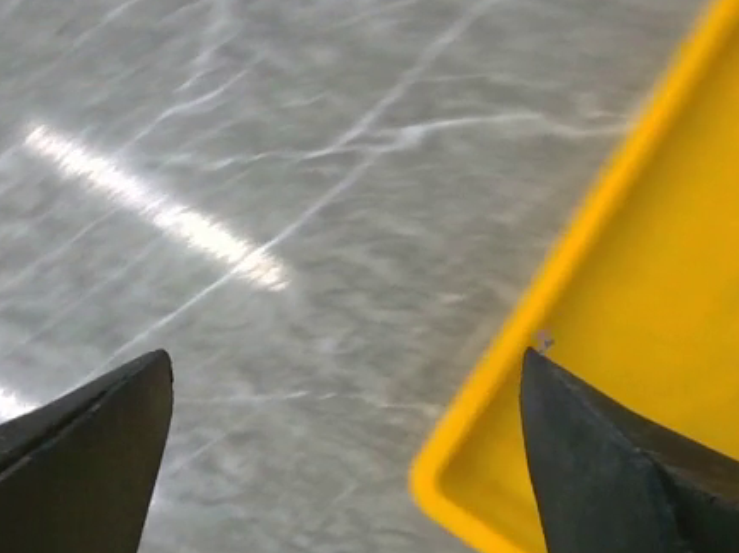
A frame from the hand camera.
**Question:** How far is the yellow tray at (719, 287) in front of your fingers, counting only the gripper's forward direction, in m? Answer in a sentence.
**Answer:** Ignoring sideways offset, the yellow tray is ahead of the fingertips along the gripper's pointing direction by 0.173m.

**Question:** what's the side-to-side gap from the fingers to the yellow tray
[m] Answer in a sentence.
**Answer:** Centering the tool tip on the yellow tray calls for a sideways translation of 0.214m right.

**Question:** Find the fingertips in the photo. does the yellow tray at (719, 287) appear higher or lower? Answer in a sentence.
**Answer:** The yellow tray at (719, 287) is higher in the photo.

